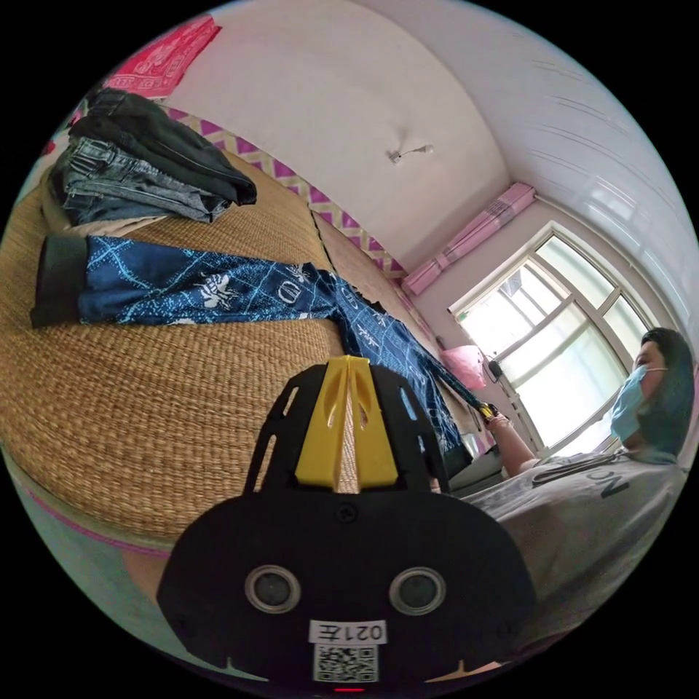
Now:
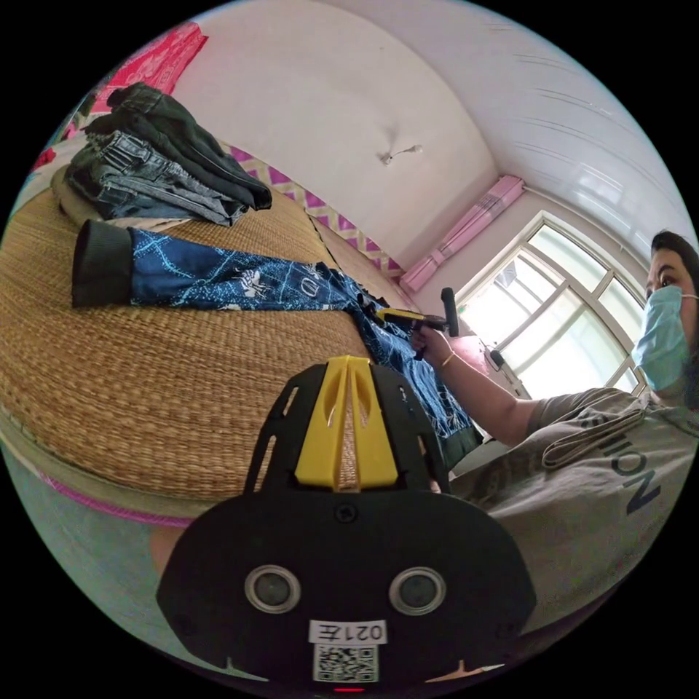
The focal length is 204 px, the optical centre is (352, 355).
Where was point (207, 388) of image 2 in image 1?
[144, 421]
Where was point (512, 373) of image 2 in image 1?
[510, 386]
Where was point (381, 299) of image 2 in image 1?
[377, 303]
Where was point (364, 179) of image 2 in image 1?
[371, 177]
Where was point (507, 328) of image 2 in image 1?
[509, 338]
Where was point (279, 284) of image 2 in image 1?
[250, 290]
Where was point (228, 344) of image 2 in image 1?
[172, 366]
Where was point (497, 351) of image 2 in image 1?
[496, 362]
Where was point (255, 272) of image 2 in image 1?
[224, 277]
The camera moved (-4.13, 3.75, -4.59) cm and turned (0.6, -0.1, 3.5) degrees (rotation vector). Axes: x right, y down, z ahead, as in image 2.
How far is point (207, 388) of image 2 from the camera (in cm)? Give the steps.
Match in image 1: (144, 421)
Lens distortion: too large to triangulate
Depth by eye ≈ 15.7 cm
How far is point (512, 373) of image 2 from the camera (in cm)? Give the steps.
Match in image 1: (510, 386)
Lens distortion: too large to triangulate
Depth by eye ≈ 158.9 cm
